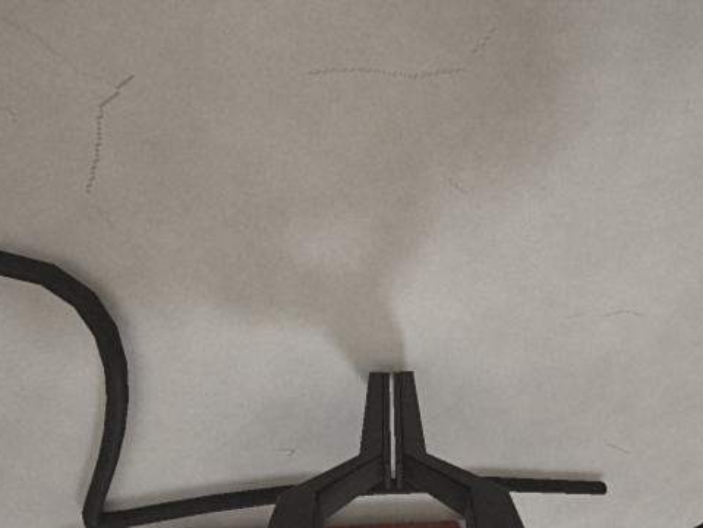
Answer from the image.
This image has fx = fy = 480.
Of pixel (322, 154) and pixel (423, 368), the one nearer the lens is pixel (322, 154).
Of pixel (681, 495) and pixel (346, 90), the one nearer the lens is pixel (346, 90).
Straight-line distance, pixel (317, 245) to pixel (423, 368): 5.6 cm.
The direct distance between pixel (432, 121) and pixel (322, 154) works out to 2.6 cm.
